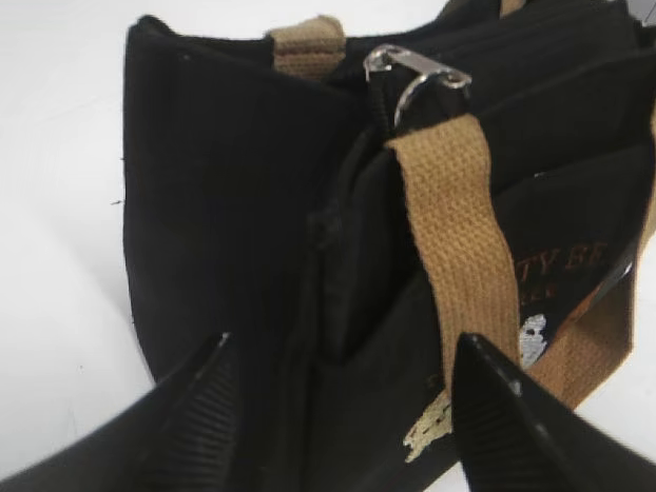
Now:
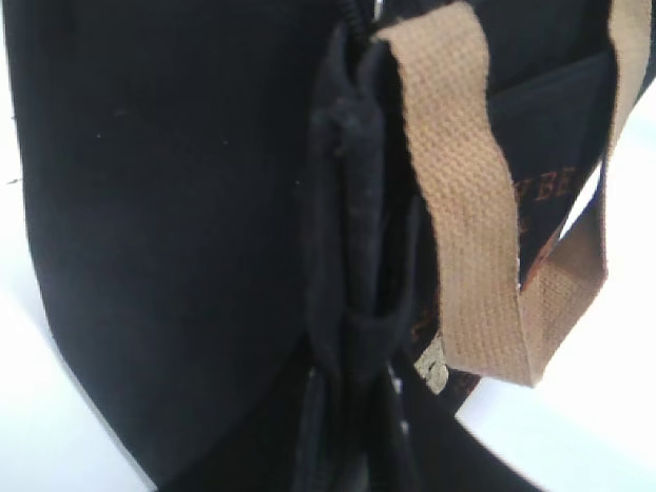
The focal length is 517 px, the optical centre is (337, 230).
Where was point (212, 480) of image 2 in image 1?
on the gripper
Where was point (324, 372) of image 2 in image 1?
on the gripper
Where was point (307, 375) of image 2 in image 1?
on the gripper
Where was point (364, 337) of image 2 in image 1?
moved
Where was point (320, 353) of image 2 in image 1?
on the gripper
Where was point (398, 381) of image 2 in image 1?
on the gripper
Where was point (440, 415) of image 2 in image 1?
on the gripper
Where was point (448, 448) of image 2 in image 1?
on the gripper
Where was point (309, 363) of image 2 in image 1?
on the gripper
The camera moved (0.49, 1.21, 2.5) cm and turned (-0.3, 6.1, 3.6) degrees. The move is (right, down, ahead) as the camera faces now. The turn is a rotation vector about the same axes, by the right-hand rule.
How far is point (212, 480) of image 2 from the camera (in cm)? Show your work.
Match in image 1: it moves with the camera, so can't triangulate
Depth by eye ≈ 6.5 cm
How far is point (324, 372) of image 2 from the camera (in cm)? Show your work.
Match in image 1: it moves with the camera, so can't triangulate
Depth by eye ≈ 9.6 cm
